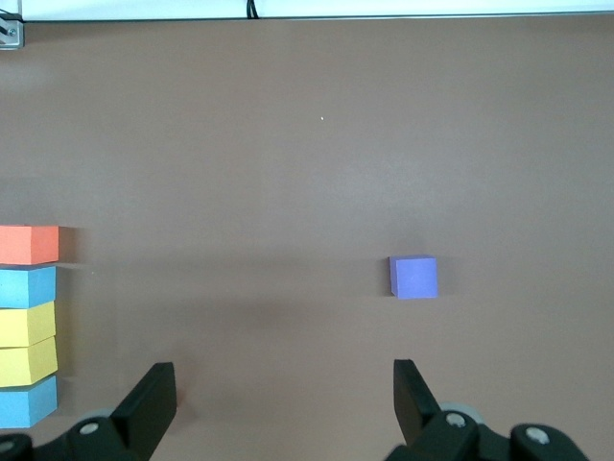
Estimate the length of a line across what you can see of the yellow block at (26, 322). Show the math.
Real size ≈ 5.8 cm
Edge pixels: (24, 309), (30, 345)
Size in the image = √((30 - 24)² + (345 - 309)²) = 36 px
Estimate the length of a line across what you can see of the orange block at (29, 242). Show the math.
Real size ≈ 6.0 cm
Edge pixels: (29, 226), (29, 264)
Size in the image = 264 - 226 = 38 px
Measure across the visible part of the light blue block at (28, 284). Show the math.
Real size ≈ 6.6 cm
Edge pixels: (28, 266), (28, 307)
Size in the image = 307 - 266 = 41 px
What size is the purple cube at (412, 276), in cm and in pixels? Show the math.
Real size ≈ 6.8 cm
Edge pixels: (390, 278), (436, 275)
Size in the image = √((436 - 390)² + (278 - 275)²) = 46 px
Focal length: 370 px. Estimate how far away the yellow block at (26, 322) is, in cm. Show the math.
Distance = focal length · real size / size in the image = 370 · 5.8 / 36 = 59.6 cm
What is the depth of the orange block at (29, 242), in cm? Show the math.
Distance = focal length · real size / size in the image = 370 · 6.0 / 38 = 58.4 cm
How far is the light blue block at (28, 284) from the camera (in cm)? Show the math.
Distance = focal length · real size / size in the image = 370 · 6.6 / 41 = 59.6 cm
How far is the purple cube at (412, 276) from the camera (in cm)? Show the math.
Distance = focal length · real size / size in the image = 370 · 6.8 / 46 = 54.7 cm
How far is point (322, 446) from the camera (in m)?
0.632
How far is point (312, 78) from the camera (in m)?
0.605
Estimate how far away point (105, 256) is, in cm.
63.4
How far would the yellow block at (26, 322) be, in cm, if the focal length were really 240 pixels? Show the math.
Distance = focal length · real size / size in the image = 240 · 5.8 / 36 = 38.7 cm
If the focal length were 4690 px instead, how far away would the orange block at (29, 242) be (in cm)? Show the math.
Distance = focal length · real size / size in the image = 4690 · 6.0 / 38 = 740.5 cm
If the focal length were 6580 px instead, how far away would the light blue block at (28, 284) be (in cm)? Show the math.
Distance = focal length · real size / size in the image = 6580 · 6.6 / 41 = 1059.2 cm
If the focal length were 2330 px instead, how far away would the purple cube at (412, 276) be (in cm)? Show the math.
Distance = focal length · real size / size in the image = 2330 · 6.8 / 46 = 344.4 cm
